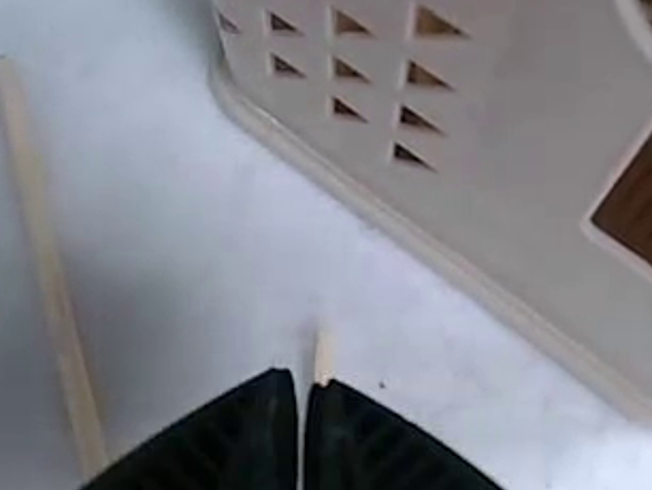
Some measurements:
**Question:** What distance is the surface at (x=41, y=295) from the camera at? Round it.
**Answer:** 22cm.

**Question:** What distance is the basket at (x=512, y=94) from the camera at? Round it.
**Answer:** 14cm.

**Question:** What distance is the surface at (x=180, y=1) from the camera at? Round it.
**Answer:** 24cm.

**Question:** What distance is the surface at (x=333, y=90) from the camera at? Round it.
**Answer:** 19cm.

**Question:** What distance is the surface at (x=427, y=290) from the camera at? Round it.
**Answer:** 22cm.

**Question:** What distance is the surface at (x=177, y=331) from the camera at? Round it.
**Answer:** 21cm.

